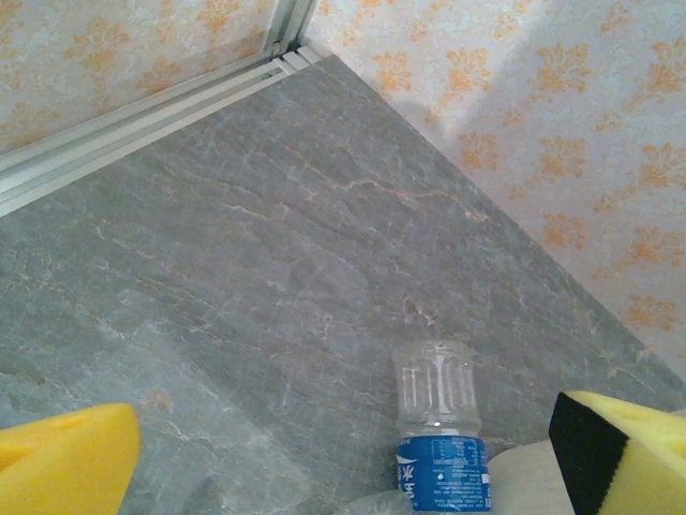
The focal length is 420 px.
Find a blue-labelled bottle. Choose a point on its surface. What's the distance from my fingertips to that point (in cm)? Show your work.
Where the fingertips would meet: pixel (343, 414), depth ≈ 9.4 cm
Blue-labelled bottle: pixel (440, 429), depth ≈ 29.8 cm
Ahead = object depth - fingertip depth = 29.8 - 9.4 = 20.4 cm
Right of the fingertips ≈ 7.1 cm
Down from the fingertips ≈ 8.7 cm
Total distance = sqrt(ahead^2 + right^2 + down^2) = sqrt(20.4^2 + 7.1^2 + 8.7^2) = 23.3 cm
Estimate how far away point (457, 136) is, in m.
0.518
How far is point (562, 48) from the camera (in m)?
0.406
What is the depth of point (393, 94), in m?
0.534
